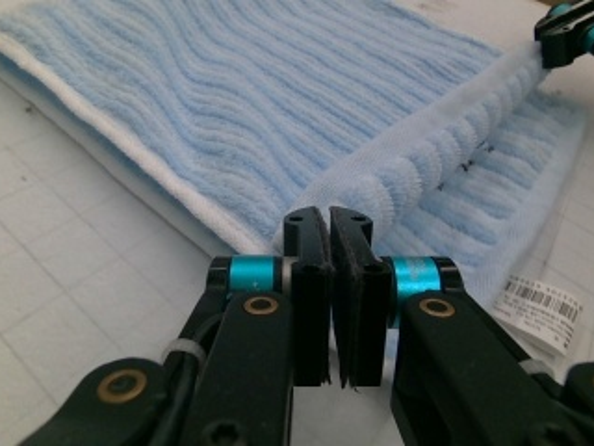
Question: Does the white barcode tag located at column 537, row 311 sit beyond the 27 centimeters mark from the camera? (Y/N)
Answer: N.

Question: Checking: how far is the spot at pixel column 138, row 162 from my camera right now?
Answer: 15.5 centimeters.

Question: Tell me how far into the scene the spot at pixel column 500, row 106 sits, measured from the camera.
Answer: 21.4 centimeters.

